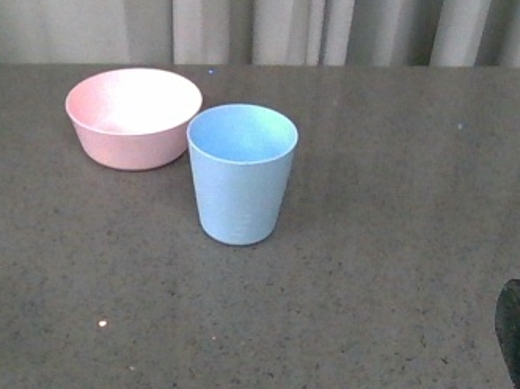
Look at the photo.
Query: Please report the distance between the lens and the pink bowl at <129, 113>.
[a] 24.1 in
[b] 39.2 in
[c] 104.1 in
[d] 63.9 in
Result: [a] 24.1 in
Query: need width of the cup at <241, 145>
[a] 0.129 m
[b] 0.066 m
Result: [b] 0.066 m
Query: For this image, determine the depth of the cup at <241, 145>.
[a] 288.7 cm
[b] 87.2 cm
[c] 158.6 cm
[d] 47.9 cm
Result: [d] 47.9 cm
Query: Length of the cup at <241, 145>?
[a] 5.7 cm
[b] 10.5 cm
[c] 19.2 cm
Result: [b] 10.5 cm
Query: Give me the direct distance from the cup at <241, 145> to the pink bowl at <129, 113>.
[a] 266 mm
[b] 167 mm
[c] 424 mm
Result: [b] 167 mm
